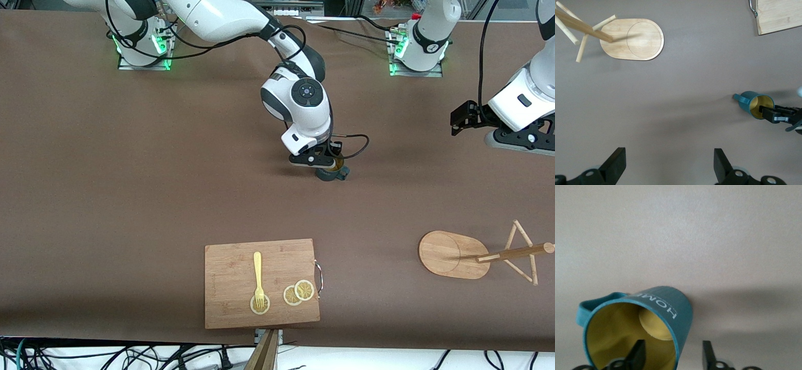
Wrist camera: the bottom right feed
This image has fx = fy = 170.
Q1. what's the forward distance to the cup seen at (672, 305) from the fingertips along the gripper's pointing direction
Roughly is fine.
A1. The cup seen at (672, 305): 1 centimetre.

